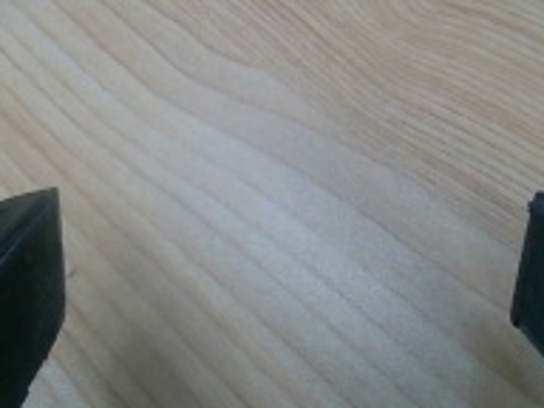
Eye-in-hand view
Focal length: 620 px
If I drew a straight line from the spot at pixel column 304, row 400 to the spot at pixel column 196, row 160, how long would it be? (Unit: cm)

~5.6 cm

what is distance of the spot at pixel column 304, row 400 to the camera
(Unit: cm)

10.6 cm.

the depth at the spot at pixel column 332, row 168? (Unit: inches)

The camera is 5.2 in from the spot at pixel column 332, row 168.

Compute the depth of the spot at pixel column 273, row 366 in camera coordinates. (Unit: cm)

Maybe 11.0 cm.

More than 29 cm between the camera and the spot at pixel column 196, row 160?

no

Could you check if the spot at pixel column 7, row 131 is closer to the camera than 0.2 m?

yes

